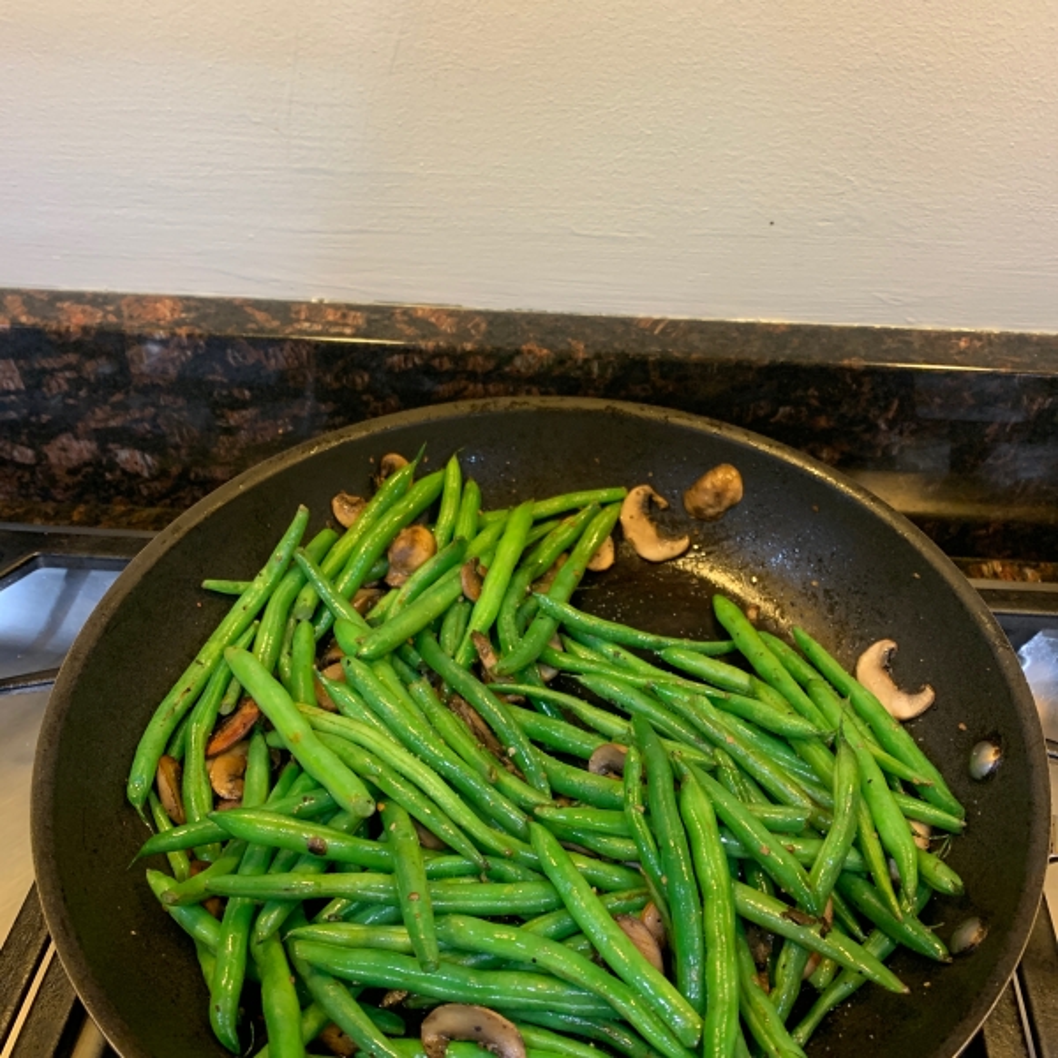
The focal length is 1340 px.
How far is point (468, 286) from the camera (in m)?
0.475
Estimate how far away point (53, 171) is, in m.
0.442
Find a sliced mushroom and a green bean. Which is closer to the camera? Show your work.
Sliced mushroom: at (886, 686), depth ≈ 43.5 cm
Green bean: at (450, 979), depth ≈ 35.3 cm
Comparison: 35.3 < 43.5
Closer to the camera: green bean
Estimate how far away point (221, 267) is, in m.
0.470
